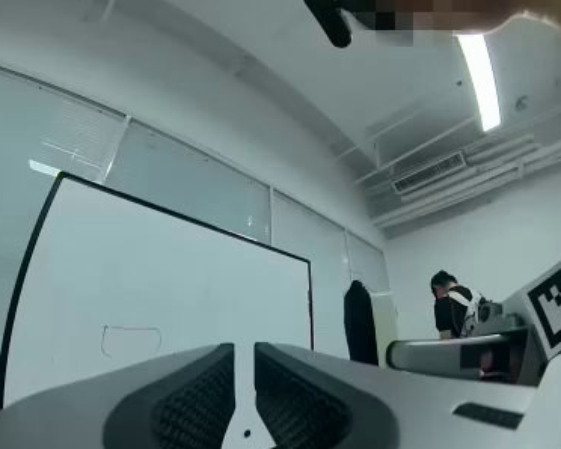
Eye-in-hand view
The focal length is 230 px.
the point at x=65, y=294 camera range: 16.5in
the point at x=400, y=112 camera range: 93.2in
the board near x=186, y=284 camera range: 27.4in
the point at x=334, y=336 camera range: 72.0in
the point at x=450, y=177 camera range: 104.5in
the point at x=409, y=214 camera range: 120.8in
